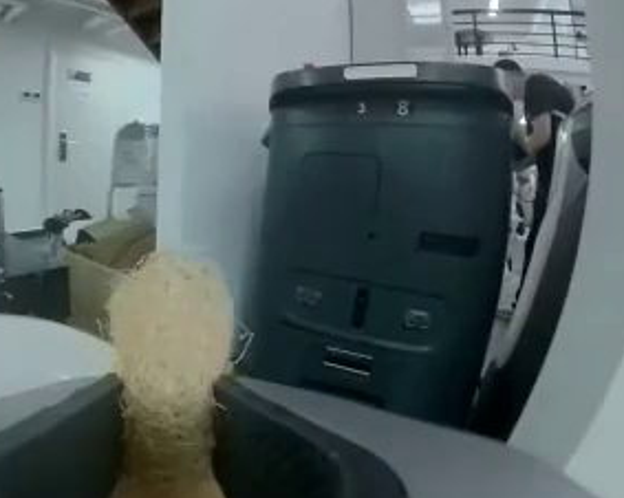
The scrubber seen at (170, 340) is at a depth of 9 cm.
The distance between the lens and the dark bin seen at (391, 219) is 68 cm.
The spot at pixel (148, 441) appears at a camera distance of 9 cm.
